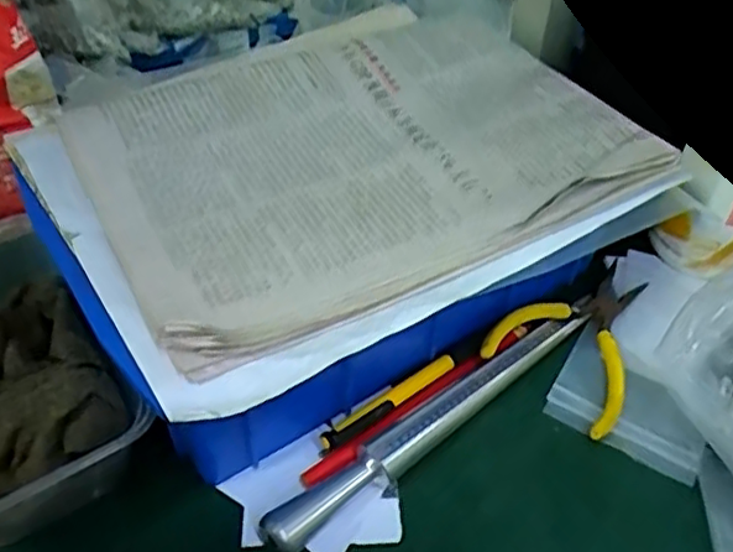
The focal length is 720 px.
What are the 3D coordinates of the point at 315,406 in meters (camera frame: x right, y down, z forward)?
(-0.026, 0.067, 0.373)

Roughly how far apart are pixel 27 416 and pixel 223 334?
102 mm

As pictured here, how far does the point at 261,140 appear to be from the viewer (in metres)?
0.378

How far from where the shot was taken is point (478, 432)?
380 mm

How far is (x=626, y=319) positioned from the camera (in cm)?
43.3

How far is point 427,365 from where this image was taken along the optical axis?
0.398 metres

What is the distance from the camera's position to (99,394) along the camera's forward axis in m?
0.330

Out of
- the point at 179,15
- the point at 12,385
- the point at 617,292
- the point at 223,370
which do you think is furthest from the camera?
the point at 179,15

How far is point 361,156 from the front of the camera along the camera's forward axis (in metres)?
0.377

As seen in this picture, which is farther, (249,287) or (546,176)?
(546,176)

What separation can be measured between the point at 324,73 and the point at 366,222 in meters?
0.121

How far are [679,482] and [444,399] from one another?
124 mm

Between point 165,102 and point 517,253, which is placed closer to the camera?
point 517,253

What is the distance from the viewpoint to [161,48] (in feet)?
5.402

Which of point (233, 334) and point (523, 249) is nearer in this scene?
point (233, 334)

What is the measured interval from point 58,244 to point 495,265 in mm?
185

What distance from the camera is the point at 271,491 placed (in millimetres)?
354

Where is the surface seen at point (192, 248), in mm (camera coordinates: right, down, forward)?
(-79, -13, 326)

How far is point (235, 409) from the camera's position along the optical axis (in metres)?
0.279

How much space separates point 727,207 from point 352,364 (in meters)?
0.236

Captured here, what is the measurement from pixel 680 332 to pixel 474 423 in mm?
114

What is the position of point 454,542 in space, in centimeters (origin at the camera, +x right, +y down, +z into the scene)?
(4.1, 12.5, 34.1)

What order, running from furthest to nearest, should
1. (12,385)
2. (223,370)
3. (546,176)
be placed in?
(546,176) > (12,385) > (223,370)
